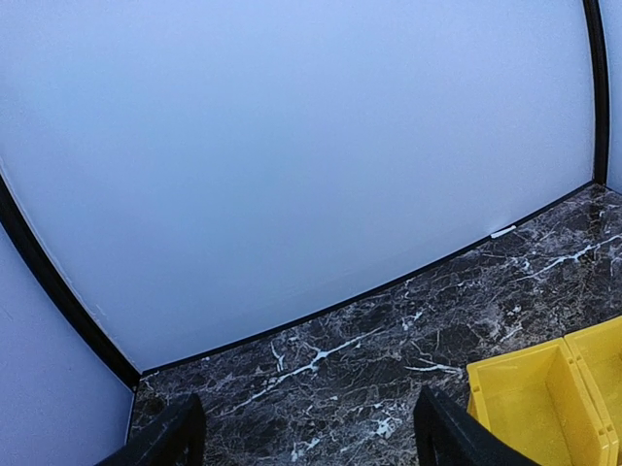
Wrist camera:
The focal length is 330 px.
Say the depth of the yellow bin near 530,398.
approximately 29.8 cm
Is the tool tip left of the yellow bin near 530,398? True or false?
true
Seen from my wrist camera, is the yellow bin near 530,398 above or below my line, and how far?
down 21.2 cm
